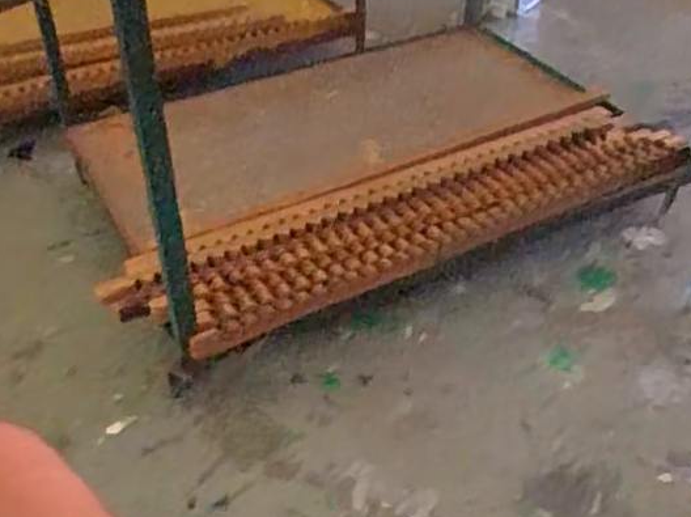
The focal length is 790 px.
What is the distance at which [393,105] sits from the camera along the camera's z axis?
1.575 meters

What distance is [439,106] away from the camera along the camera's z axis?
1.536 meters

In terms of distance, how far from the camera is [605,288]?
127.7 cm

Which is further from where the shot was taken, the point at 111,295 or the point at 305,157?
the point at 305,157

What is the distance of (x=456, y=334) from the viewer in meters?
1.186

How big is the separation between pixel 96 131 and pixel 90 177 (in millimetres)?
89

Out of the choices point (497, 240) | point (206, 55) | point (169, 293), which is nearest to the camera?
point (169, 293)

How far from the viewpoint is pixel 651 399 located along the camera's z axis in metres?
1.083

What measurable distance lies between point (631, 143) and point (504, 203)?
0.943ft

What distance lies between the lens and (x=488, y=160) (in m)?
1.301

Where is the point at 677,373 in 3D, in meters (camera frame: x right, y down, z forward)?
(0.470, 0.163, 1.122)

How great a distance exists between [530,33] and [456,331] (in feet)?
3.559

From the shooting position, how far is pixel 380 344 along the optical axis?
1186mm

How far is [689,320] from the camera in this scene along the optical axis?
47.65 inches

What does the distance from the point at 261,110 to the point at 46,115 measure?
0.402m

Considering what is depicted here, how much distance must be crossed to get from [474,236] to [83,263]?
0.668 meters

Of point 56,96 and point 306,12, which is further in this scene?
point 306,12

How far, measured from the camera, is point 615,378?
1125 mm

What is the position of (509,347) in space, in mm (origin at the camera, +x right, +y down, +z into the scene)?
(244, 132, 1174)

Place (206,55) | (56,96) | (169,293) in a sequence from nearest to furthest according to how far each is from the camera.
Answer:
1. (169,293)
2. (56,96)
3. (206,55)

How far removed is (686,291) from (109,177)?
0.988 meters

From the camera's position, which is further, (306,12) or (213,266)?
(306,12)

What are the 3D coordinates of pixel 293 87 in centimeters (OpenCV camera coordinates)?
(-10.4, -34.4, 158.8)
